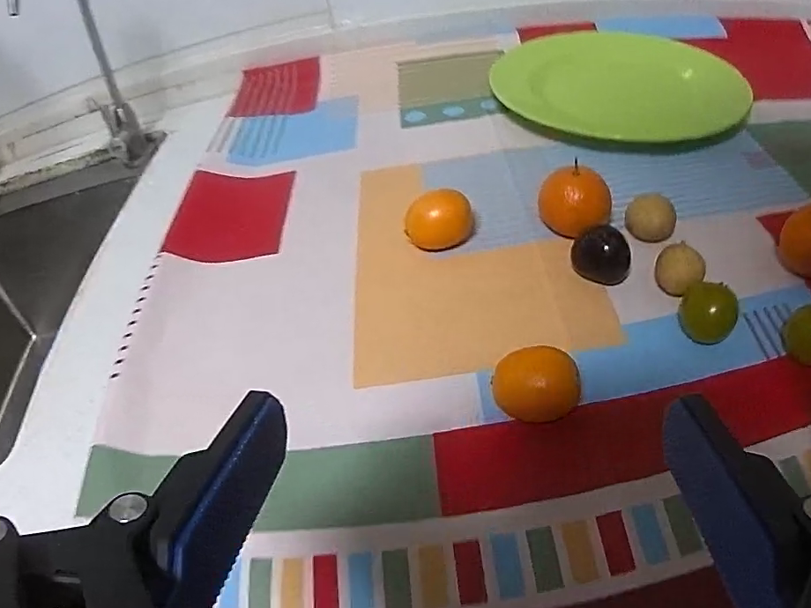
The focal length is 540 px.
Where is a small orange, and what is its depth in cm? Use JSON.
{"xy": [438, 221], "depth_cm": 28.5}
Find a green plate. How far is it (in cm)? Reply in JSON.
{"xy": [605, 85], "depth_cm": 43.5}
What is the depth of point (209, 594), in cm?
6.4
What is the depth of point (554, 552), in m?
0.17
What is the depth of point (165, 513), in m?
0.07
